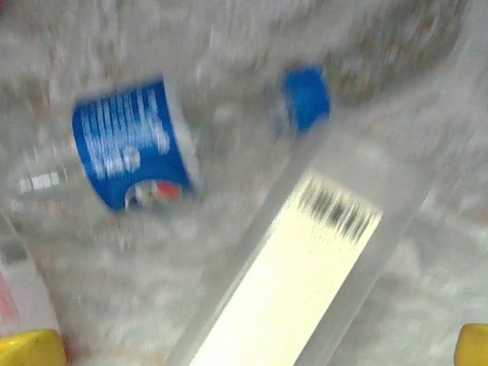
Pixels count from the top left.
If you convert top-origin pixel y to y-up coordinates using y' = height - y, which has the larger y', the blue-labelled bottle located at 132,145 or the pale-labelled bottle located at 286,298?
the blue-labelled bottle
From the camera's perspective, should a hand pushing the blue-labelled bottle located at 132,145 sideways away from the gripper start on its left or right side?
right
